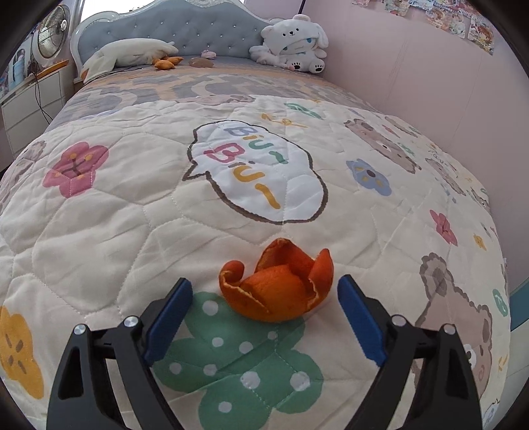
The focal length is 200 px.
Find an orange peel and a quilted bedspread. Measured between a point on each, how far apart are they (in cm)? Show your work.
Orange peel: at (278, 289), depth ≈ 10.2 cm
Quilted bedspread: at (99, 238), depth ≈ 10.7 cm
Offset in the image plane ≈ 12.4 cm
Depth offset = 10.7 - 10.2 = 0.5 cm
Total distance = sqrt(offset in the image plane^2 + depth offset^2) = sqrt(12.4^2 + 0.5^2) = 12.4 cm
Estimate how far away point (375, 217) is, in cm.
19.9
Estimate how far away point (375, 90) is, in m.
1.134
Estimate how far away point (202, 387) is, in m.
0.075
